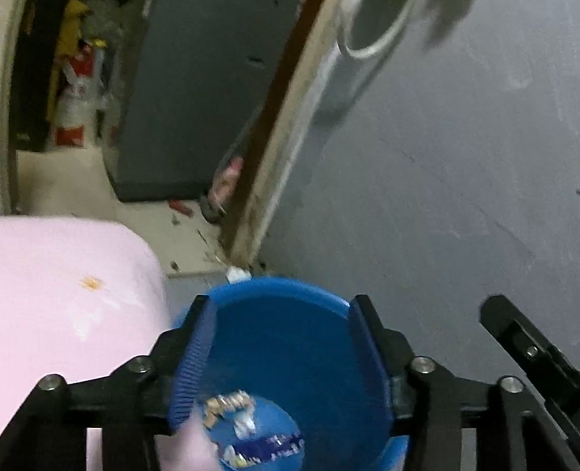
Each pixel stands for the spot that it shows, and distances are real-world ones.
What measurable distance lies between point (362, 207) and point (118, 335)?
68.6 cm

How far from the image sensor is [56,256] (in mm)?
187

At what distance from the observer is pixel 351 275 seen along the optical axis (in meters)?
0.812

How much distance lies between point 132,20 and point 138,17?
10.8 centimetres

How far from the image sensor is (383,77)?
69.0 cm

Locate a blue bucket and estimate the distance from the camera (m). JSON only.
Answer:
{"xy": [319, 385], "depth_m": 0.447}

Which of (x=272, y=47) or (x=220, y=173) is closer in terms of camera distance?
(x=272, y=47)

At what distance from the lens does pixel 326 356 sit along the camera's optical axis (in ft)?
1.369

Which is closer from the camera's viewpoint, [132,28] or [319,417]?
[319,417]

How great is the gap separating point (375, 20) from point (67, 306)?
83.1 cm

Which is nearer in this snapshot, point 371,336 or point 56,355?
point 371,336

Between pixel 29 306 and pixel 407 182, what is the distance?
0.691m

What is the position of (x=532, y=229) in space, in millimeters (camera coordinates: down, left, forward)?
(-5, -437, 452)

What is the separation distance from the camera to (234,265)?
1034mm

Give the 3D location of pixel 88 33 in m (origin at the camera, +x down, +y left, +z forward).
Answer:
(-0.925, 0.926, 1.031)

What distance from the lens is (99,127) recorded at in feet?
4.182

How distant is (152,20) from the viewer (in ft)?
2.280

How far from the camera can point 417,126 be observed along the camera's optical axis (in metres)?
0.635
